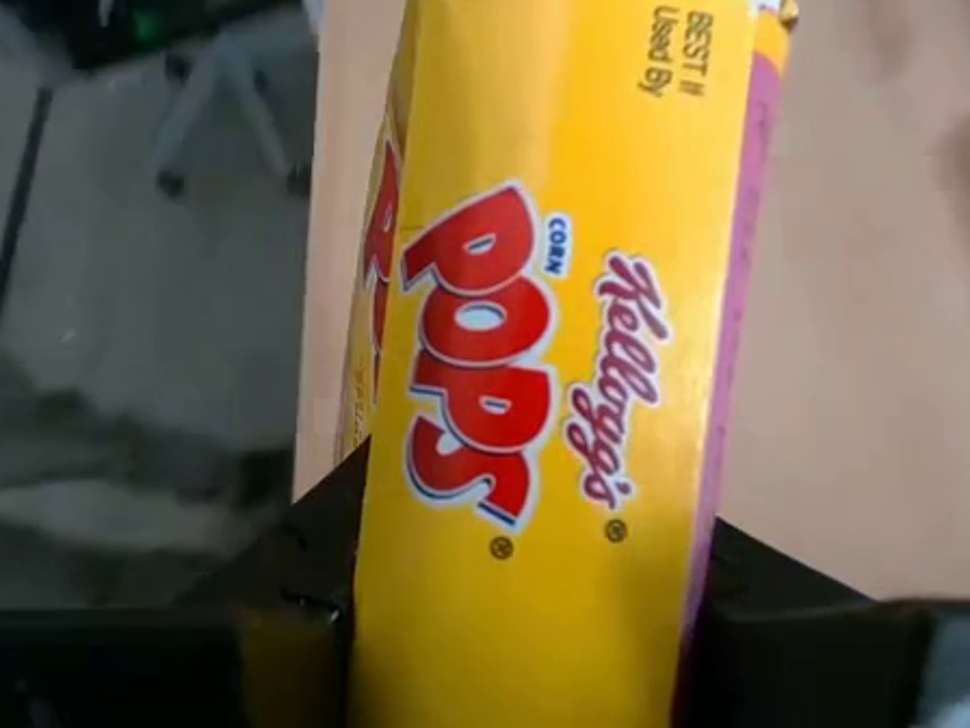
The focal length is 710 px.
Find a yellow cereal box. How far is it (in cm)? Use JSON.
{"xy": [600, 57], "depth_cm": 6.5}
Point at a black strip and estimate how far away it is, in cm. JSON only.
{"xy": [18, 204], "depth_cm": 204.0}
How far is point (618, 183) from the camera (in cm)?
6.5
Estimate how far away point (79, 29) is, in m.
0.578
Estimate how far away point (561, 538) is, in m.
0.063
